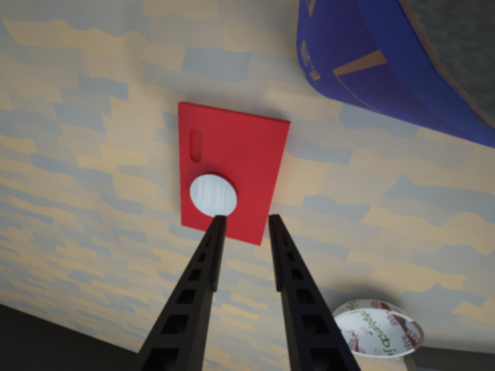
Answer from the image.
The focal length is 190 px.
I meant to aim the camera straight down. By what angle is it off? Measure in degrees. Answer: Approximately 29°.
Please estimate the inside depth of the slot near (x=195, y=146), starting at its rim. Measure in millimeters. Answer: Approximately 3 mm.
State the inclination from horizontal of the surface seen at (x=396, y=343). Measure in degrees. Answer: Approximately 59°.
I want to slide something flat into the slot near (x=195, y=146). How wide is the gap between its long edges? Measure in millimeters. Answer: Approximately 10 mm.
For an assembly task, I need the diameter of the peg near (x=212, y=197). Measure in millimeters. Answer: Approximately 38 mm.
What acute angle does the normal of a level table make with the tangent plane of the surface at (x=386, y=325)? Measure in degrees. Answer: Approximately 90°.
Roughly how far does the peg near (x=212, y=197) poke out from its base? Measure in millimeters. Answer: Approximately 7 mm.
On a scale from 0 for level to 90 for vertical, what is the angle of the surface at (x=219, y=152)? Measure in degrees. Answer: Approximately 0°.
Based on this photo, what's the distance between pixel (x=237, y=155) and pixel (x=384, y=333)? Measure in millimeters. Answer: Approximately 238 mm.
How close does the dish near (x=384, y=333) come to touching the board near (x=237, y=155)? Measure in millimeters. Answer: Approximately 101 mm.
